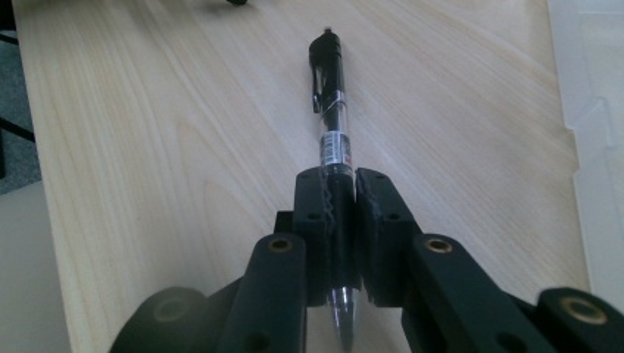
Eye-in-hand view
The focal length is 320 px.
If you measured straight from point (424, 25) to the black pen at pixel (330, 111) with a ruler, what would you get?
Around 8.8 cm.
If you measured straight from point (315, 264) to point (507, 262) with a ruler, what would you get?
Around 7.6 cm.
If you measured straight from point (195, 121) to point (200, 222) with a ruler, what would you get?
Around 5.6 cm.
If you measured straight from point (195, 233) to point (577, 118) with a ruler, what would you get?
Around 16.7 cm.
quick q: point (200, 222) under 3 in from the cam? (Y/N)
N.
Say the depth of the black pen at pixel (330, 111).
Around 12.9 cm.
